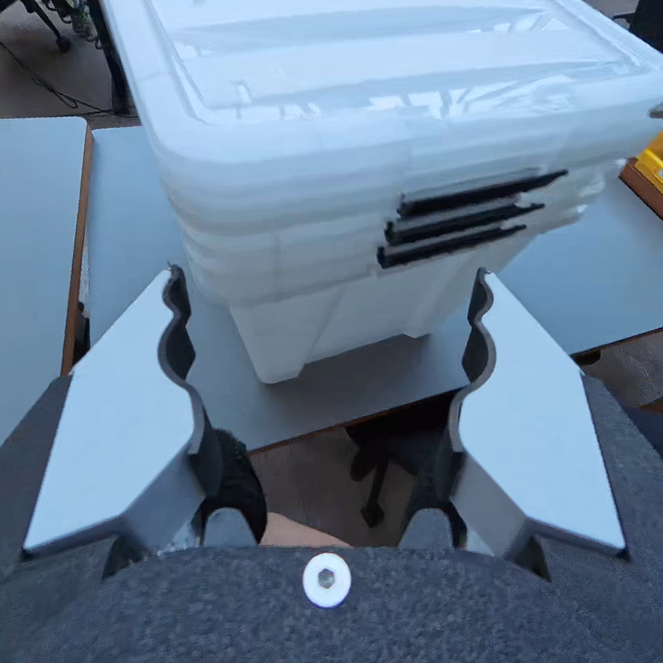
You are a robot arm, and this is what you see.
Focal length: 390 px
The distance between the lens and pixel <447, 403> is 65 cm.
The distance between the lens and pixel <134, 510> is 6 cm.
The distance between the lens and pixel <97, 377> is 9 cm.
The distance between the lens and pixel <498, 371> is 9 cm.
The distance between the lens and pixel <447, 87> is 25 cm.
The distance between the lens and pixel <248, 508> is 31 cm.
